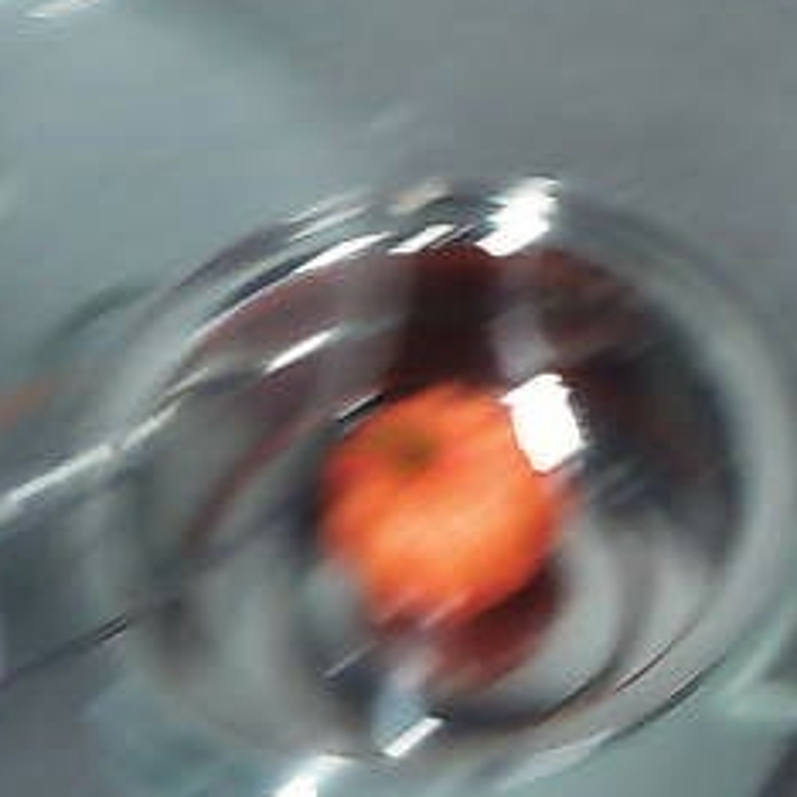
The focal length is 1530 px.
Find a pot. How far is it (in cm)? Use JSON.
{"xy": [502, 778], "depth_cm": 40.8}
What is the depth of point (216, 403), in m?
0.555
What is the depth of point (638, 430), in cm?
57.2
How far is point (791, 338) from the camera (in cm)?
68.1
